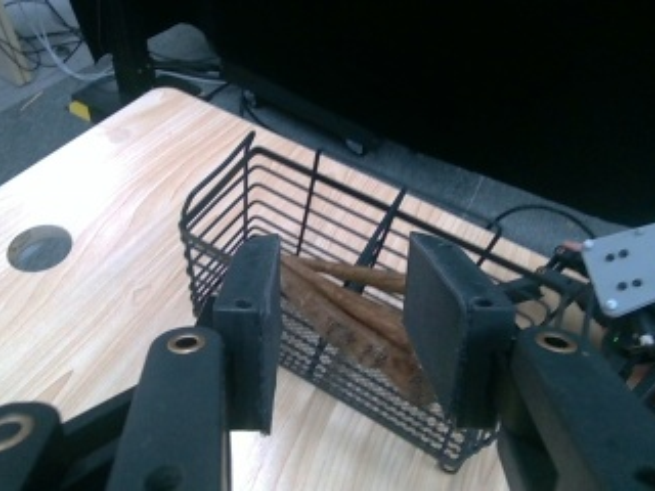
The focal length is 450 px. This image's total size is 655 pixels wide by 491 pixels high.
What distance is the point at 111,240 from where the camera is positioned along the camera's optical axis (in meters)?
0.370

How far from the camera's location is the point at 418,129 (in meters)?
1.222

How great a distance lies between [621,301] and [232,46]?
4.407 ft

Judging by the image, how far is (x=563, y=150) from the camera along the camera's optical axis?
3.550ft

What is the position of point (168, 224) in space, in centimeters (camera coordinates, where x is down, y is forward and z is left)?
(-1.9, 39.0, 14.3)

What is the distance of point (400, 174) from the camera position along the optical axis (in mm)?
1410

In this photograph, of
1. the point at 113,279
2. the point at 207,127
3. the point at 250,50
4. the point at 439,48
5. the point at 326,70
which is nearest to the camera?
the point at 113,279

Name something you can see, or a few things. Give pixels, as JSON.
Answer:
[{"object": "basket", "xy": [316, 354]}]

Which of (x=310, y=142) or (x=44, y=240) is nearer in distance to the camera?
(x=44, y=240)

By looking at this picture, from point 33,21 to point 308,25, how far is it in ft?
3.627

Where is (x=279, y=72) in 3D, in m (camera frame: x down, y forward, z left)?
(-0.519, 1.323, 0.146)

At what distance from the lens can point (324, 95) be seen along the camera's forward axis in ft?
4.255

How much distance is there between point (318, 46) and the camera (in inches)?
47.35

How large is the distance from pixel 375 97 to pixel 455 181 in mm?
399

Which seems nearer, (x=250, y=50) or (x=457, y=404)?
(x=457, y=404)

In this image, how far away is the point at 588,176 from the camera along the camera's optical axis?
1.101 meters

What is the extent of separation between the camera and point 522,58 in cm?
98.4

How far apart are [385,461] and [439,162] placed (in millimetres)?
1289
